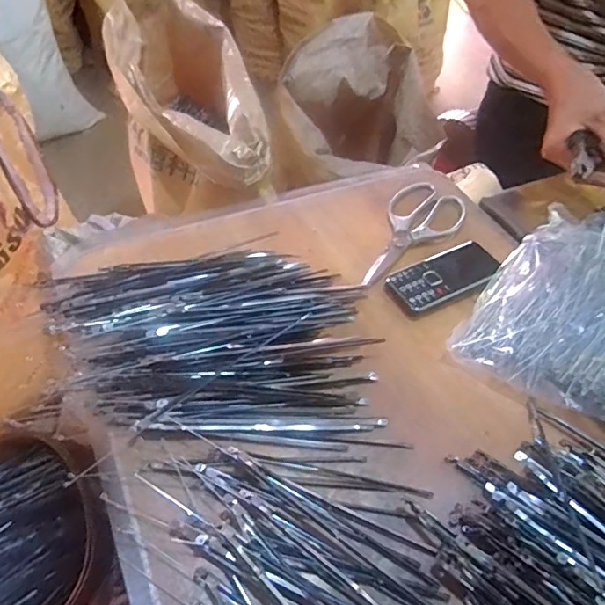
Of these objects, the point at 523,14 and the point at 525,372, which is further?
the point at 523,14

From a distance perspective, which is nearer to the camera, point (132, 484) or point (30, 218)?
point (132, 484)

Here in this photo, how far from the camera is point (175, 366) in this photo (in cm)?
41.9

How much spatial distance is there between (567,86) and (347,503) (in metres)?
0.502

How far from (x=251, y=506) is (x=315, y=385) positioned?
11.8 cm

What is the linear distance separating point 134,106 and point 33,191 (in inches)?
8.67

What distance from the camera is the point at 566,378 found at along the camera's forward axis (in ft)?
1.412

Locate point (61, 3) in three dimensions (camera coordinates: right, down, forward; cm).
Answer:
(-88.4, -109.7, 184.9)

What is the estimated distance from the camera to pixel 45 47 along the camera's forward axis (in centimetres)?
147.9

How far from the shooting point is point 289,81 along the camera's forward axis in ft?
2.737

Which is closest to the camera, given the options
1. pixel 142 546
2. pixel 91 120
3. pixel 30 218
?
pixel 142 546

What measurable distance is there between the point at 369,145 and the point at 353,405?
0.848 m

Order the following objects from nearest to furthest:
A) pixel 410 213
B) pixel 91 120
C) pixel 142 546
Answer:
pixel 142 546 → pixel 410 213 → pixel 91 120

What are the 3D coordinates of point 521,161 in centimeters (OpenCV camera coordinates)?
(32.8, -21.1, 75.2)

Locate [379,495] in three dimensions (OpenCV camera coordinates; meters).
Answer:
(0.058, 0.145, 0.378)

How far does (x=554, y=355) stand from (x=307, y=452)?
0.771 feet

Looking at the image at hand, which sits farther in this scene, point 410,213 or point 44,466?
point 44,466

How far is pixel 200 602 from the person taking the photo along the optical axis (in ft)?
1.056

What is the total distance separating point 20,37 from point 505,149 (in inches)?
53.80

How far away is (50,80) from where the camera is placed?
5.007 ft

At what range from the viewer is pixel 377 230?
1.920 ft

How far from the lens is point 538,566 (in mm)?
331

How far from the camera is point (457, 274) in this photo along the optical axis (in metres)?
0.512
